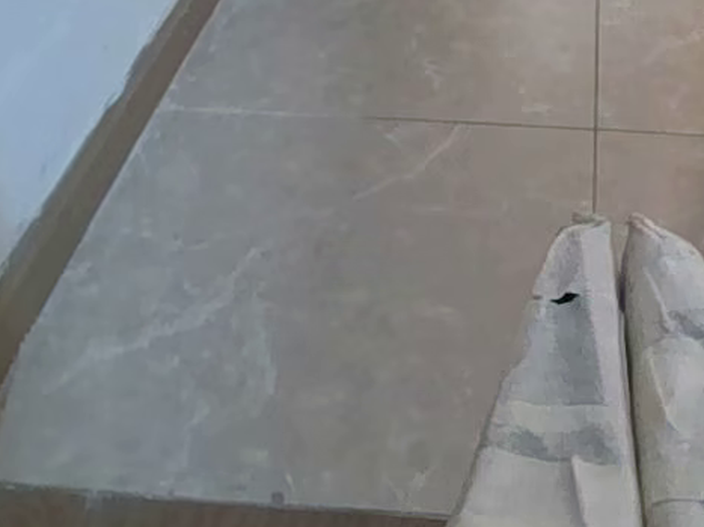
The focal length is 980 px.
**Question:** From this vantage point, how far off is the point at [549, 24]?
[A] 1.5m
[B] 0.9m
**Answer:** A

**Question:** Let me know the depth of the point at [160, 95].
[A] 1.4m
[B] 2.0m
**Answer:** A

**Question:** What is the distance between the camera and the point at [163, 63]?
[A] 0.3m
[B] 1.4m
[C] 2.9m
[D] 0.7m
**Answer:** B

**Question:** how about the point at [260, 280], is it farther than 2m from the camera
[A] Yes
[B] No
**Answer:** B

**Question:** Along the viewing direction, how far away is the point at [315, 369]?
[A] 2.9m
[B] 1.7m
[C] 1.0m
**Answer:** C

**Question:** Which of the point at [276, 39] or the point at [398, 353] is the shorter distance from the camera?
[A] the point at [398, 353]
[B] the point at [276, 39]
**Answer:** A

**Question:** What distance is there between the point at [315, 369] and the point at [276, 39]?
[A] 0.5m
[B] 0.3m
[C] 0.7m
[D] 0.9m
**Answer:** C

